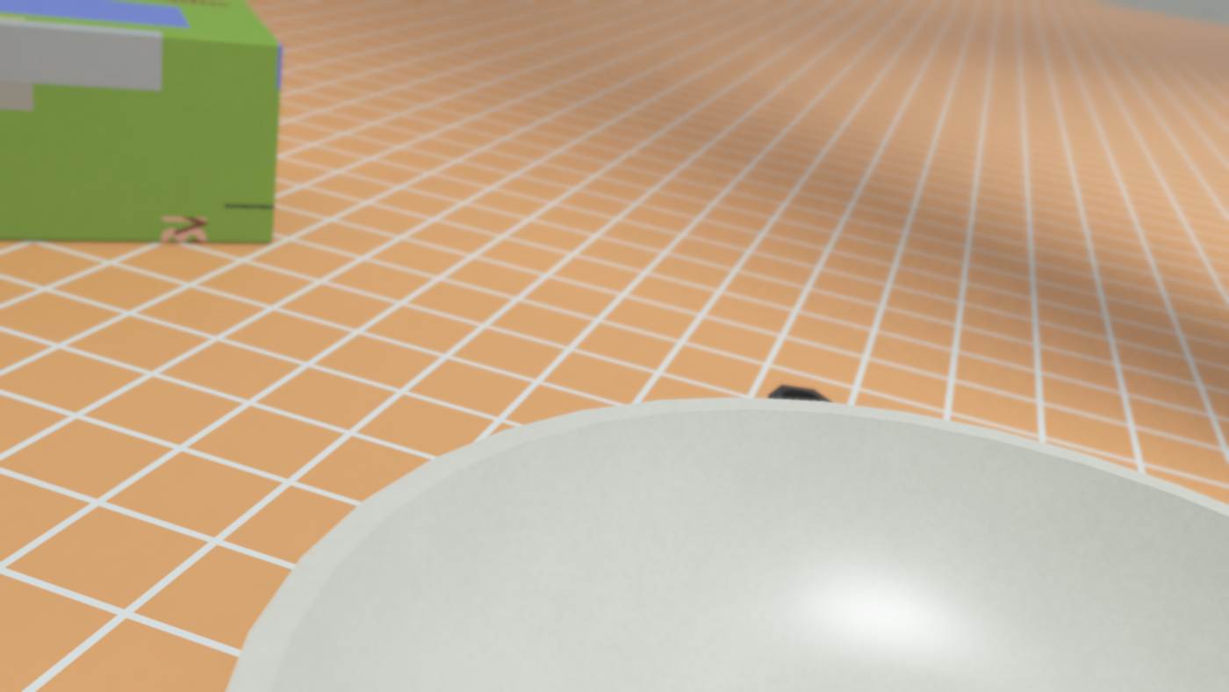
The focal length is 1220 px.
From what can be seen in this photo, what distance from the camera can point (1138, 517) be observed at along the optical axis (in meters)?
0.137

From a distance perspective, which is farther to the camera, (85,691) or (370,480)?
(370,480)

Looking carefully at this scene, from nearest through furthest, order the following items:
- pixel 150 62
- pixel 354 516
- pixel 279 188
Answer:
pixel 354 516
pixel 150 62
pixel 279 188

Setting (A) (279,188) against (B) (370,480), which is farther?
(A) (279,188)

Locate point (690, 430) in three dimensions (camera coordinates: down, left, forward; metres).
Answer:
(0.009, -0.008, 0.136)

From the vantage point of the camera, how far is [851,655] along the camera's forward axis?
0.133 meters

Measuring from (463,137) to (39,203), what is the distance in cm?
14.2

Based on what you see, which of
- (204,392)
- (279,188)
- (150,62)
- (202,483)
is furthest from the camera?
(279,188)

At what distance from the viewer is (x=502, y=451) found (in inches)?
4.75

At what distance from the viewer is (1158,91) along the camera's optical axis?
69.0cm

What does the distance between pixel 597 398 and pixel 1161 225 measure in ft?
0.838

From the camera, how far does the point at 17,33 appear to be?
0.678 feet

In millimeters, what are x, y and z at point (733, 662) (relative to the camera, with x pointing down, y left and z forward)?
(33, -13, 129)

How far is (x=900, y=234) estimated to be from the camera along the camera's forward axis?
321 millimetres

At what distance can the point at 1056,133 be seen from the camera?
507mm

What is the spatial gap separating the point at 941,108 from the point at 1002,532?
40.9 cm

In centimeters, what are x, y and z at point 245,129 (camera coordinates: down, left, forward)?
(-4.1, 6.9, 22.9)

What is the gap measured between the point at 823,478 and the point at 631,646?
32 millimetres

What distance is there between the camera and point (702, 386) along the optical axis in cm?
21.0

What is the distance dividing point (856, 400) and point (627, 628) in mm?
101

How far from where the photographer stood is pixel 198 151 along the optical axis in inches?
8.93

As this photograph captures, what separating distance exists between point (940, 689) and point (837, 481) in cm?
2.5
